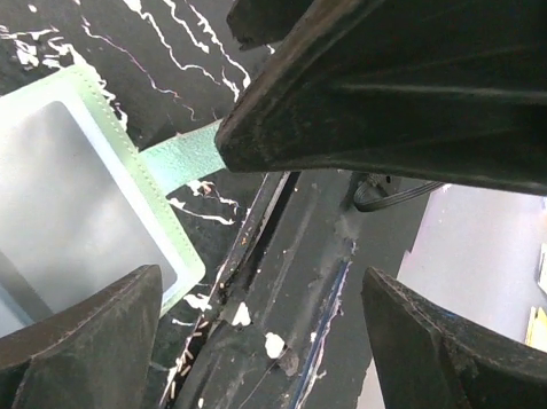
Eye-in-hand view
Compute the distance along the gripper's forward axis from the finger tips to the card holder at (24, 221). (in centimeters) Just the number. 1.6
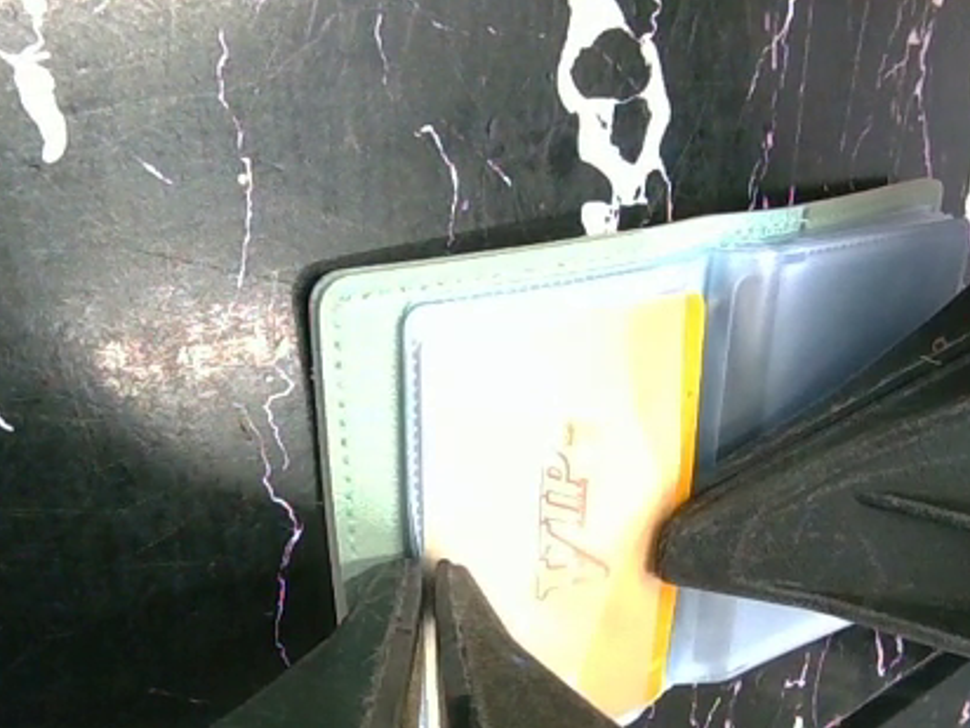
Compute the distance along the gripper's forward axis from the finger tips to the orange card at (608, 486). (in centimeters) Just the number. 2.0
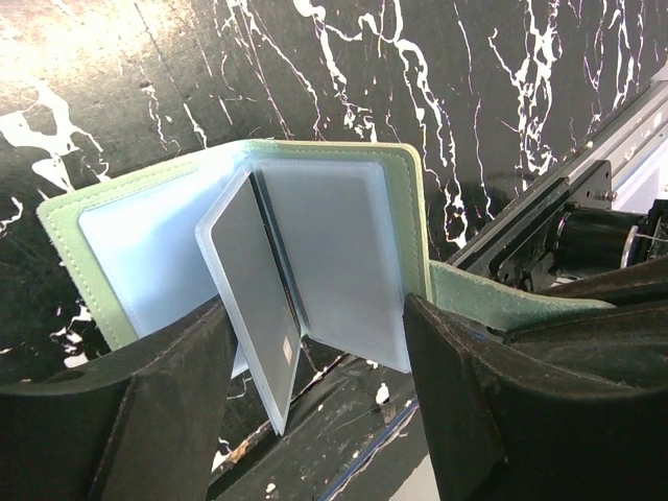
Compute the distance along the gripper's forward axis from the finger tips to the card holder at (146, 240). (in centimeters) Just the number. 2.1
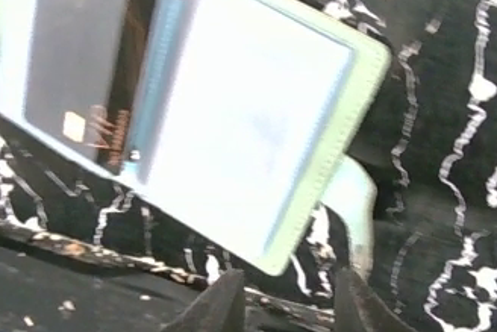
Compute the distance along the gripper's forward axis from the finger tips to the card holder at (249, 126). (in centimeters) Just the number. 7.9
